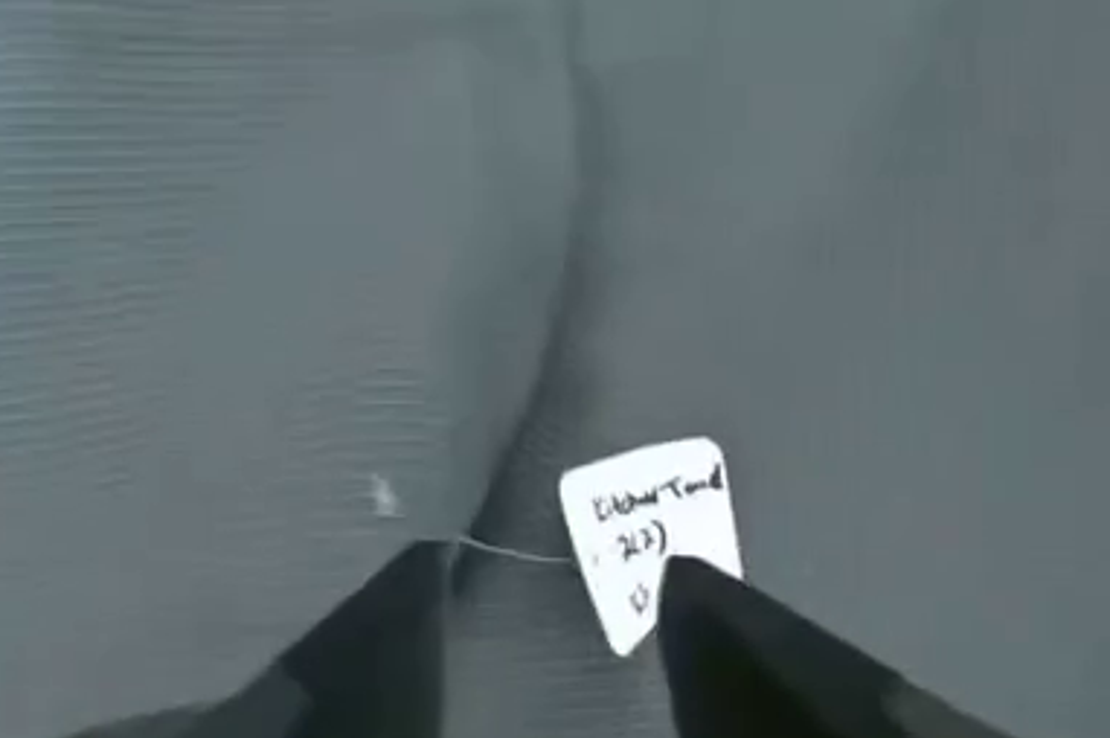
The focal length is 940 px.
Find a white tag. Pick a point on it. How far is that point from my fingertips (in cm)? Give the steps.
Where the fingertips would meet: pixel (564, 586), depth ≈ 10.9 cm
White tag: pixel (649, 509), depth ≈ 20.3 cm
Forward = object depth - fingertip depth = 20.3 - 10.9 = 9.4 cm
Right of the fingertips ≈ 2.7 cm
Down from the fingertips ≈ 0.0 cm
Straight-line distance = √(forward² + right² + down²) = √(9.4² + 2.7² + 0.0²) = 9.8 cm
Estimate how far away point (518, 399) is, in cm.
21.0
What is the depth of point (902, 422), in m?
0.213
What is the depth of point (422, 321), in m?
0.213
